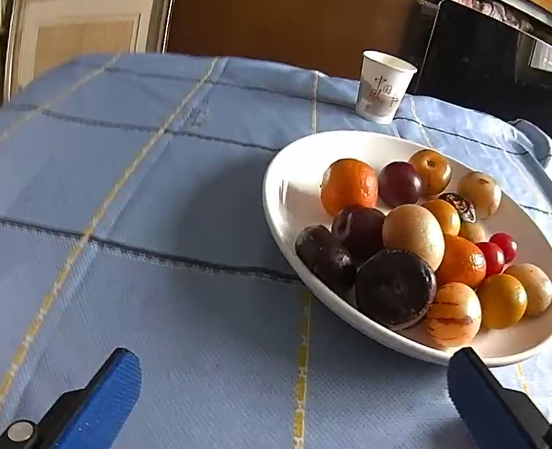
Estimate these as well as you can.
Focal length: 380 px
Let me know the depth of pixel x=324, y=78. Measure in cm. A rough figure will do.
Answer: The depth of pixel x=324, y=78 is 55 centimeters.
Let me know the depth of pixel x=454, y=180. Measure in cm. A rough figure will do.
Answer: The depth of pixel x=454, y=180 is 35 centimeters.
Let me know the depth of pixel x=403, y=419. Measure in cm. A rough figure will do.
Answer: The depth of pixel x=403, y=419 is 18 centimeters.
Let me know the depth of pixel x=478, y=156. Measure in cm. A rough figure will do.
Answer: The depth of pixel x=478, y=156 is 47 centimeters.
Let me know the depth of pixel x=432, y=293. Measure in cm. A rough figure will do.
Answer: The depth of pixel x=432, y=293 is 18 centimeters.
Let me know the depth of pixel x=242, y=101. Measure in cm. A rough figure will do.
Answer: The depth of pixel x=242, y=101 is 46 centimeters.
